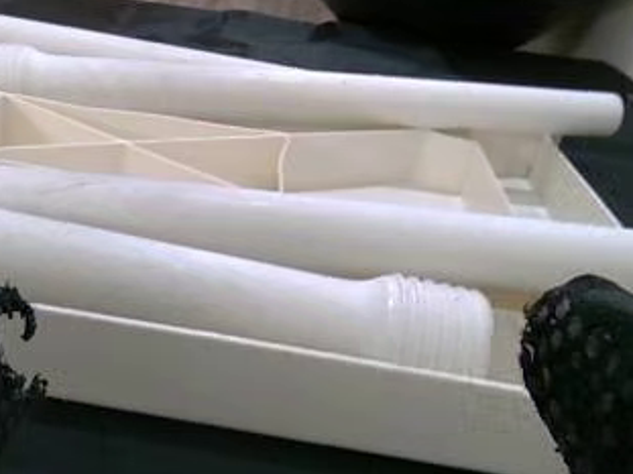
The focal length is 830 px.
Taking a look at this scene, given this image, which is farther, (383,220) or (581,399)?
(383,220)

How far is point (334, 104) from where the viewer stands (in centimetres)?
49.5

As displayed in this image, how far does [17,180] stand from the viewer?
29.1 cm

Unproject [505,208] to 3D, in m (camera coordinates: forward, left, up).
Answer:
(0.463, -0.100, 0.015)

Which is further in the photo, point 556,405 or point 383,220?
point 383,220

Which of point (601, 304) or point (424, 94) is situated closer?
point (601, 304)

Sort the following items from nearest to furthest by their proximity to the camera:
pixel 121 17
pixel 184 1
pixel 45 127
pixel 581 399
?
pixel 581 399
pixel 45 127
pixel 121 17
pixel 184 1

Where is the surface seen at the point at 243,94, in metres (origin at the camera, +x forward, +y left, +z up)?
(0.487, 0.044, 0.084)

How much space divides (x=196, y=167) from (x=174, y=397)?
209 millimetres

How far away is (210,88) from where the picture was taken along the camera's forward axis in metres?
0.485

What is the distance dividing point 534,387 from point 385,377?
13.4cm

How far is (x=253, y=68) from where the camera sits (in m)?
0.503

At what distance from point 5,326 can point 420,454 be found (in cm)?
17.5

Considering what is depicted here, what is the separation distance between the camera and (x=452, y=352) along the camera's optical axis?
24.7 cm

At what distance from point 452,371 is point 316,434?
44mm

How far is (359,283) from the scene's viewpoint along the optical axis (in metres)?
0.265

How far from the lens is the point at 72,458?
0.231 m

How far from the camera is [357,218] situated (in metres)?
0.296

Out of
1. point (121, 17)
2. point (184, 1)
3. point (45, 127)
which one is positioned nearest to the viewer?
point (45, 127)

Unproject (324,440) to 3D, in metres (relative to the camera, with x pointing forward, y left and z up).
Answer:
(0.242, -0.002, -0.060)

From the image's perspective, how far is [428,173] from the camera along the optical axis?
507 mm

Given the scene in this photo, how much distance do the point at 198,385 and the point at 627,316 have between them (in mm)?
162

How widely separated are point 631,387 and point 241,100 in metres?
0.421
